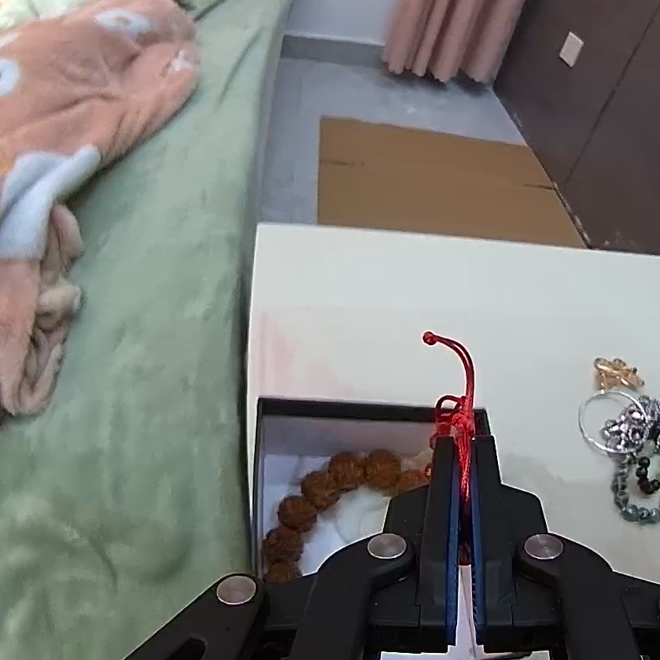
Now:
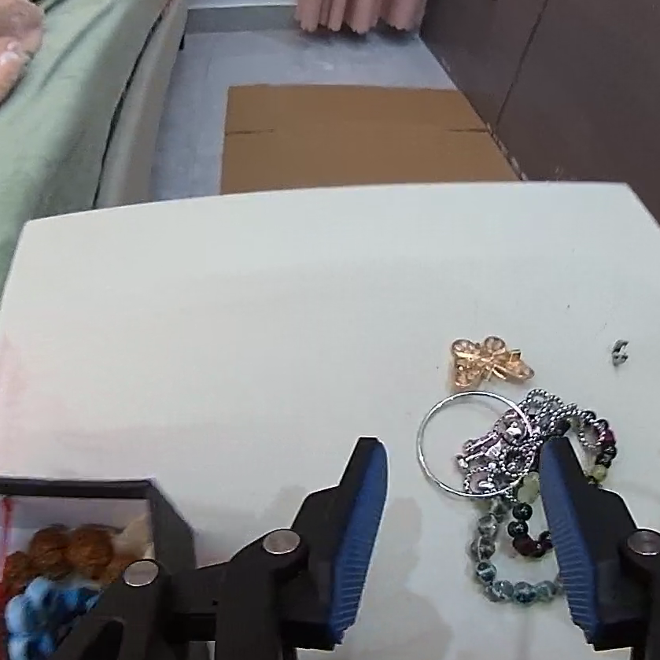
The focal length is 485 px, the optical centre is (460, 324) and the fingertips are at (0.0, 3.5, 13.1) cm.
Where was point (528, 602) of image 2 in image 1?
[646, 520]
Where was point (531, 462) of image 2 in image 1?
[647, 434]
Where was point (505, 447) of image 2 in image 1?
[630, 425]
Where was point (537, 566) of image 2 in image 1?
[651, 499]
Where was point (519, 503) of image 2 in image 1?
[642, 457]
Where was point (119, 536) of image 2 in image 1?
[410, 458]
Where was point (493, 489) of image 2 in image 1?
[625, 449]
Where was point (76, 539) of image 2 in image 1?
[372, 460]
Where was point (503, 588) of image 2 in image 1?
[632, 509]
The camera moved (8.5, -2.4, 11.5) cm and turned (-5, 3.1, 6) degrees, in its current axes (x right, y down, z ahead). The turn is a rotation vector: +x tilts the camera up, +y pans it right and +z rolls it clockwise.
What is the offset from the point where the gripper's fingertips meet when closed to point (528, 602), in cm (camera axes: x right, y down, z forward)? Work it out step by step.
Same point in image 1: (646, 520)
Lens distortion: noticeable, but triangulation still works here
Without the rotation = (646, 520) rotated by (5, -3.1, -6) degrees = (628, 451)
Shift in y = 451 - 602 = -151 px
Pixels from centre = 451 - 324 = 127 px
Depth = (focal length * move down - pixels from centre * move ahead) / shift = (485 * (-2.4) - 127 * 11.5) / (-151) = (-1164 - 1460.5) / (-151) = -2624.5 / (-151) = 17.4 cm
Right of the camera ~ 2.8 cm
Down from the camera ~ 11.4 cm
From the fingertips = (right, down, depth) - fingertips = (2.8, 11.4, 17.4) - (0.0, 3.5, 13.1) = (2.8, 7.9, 4.3) cm
Would the fingertips close on that exact spot? no
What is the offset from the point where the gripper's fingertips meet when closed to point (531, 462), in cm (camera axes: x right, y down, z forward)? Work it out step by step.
Same point in image 1: (647, 434)
Lens distortion: too large to triangulate
Depth by eye ~ 20.1 cm
Right of the camera ~ 3.1 cm
Down from the camera ~ 5.9 cm
From the fingertips = (right, down, depth) - fingertips = (3.1, 5.9, 20.1) - (0.0, 3.5, 13.1) = (3.1, 2.4, 7.0) cm
Would the fingertips close on that exact spot? no
